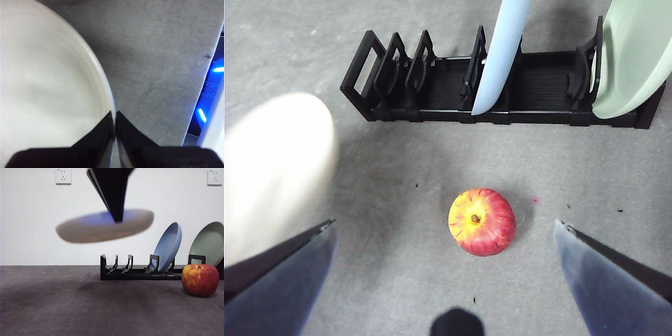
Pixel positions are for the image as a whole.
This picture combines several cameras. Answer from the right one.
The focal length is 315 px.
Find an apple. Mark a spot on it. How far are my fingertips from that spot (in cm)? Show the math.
Where the fingertips would meet: pixel (453, 227), depth ~ 13.4 cm
Apple: pixel (482, 221), depth ~ 32.3 cm
Ahead = object depth - fingertip depth = 32.3 - 13.4 = 18.9 cm
Right of the fingertips ~ 3.0 cm
Down from the fingertips ~ 3.0 cm
Total distance = sqrt(ahead**2 + right**2 + down**2) = sqrt(18.9**2 + 3.0**2 + 3.0**2) = 19.4 cm
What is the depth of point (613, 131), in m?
0.393
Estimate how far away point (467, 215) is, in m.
0.328
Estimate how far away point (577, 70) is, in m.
0.429
